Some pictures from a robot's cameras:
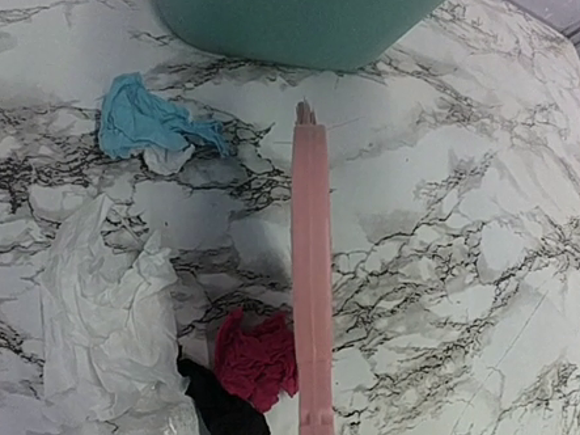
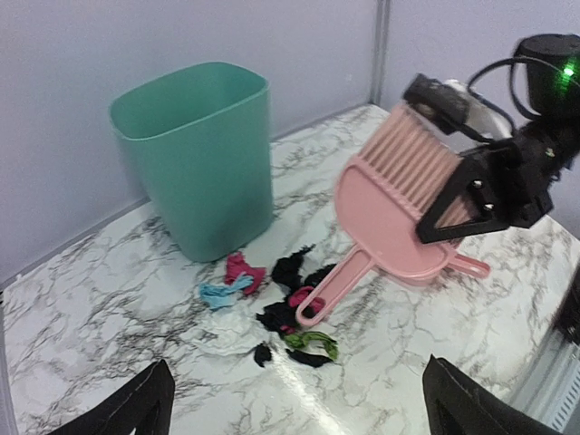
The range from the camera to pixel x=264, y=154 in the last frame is 16.6 inches.
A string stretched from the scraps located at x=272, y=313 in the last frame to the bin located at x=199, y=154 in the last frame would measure 9.2 inches.
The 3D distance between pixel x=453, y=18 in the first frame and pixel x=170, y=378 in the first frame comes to 17.9 inches.
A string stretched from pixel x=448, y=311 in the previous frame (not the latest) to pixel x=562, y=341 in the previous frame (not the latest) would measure 6.3 inches.
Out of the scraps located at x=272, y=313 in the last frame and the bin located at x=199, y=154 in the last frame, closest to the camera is the bin.
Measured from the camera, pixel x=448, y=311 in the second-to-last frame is 11.8 inches away.
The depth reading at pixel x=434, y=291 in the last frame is 17.5 inches.
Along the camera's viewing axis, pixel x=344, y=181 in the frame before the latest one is 11.7 inches out.
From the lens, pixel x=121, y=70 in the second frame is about 17.5 inches away.
